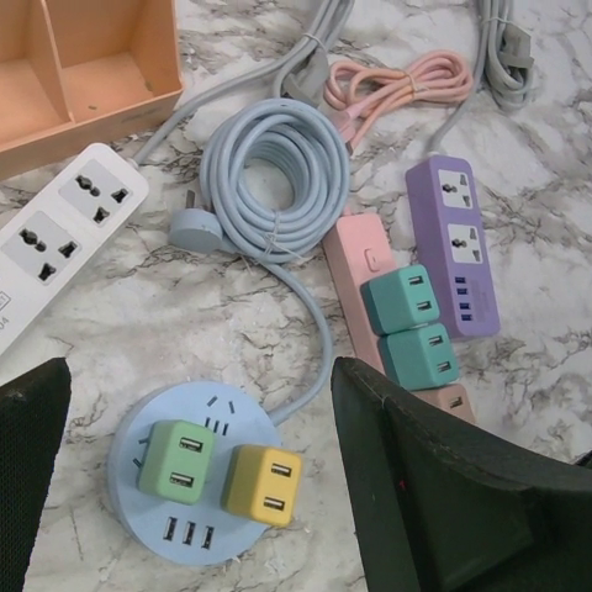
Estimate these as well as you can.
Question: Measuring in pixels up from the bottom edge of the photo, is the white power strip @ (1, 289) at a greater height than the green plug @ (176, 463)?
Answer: yes

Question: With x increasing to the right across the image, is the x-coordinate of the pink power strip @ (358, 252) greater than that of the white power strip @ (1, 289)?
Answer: yes

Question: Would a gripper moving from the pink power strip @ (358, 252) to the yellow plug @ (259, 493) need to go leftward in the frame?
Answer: yes

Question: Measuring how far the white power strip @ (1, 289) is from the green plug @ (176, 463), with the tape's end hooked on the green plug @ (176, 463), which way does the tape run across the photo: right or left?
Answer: left

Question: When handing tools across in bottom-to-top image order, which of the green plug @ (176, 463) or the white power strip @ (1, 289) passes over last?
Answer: the white power strip

